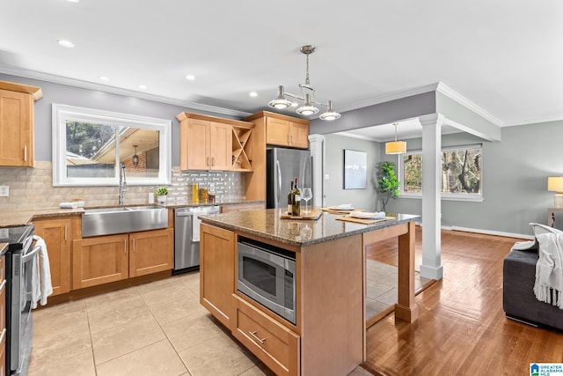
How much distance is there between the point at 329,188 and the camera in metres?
6.47

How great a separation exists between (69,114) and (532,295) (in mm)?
5203

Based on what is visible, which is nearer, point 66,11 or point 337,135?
point 66,11

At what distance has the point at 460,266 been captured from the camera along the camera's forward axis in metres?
4.05

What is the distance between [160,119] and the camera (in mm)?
4062

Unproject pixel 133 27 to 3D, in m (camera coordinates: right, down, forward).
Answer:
(-1.21, -1.30, 2.25)

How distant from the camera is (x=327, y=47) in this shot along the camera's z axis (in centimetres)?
257

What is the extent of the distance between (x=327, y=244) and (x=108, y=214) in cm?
262

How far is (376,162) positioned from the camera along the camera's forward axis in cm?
789

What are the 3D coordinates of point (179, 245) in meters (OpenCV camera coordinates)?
(-1.34, 0.75, 3.61)

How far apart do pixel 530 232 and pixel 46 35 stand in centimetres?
810

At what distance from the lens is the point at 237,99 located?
4137 mm

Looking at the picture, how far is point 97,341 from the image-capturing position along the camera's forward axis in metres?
2.16

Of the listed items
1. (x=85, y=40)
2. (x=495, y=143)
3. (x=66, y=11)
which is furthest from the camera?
(x=495, y=143)

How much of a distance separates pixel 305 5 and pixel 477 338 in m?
2.85

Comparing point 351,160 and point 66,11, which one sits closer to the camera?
point 66,11

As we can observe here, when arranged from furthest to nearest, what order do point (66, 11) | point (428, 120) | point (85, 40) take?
point (428, 120)
point (85, 40)
point (66, 11)

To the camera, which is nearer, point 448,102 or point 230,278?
point 230,278

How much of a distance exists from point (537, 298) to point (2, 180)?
5.33 meters

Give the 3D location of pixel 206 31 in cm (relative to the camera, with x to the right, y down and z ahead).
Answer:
(-63, -131, 231)

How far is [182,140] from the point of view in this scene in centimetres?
414

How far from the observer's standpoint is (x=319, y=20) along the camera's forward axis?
7.04ft

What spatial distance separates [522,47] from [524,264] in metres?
1.97
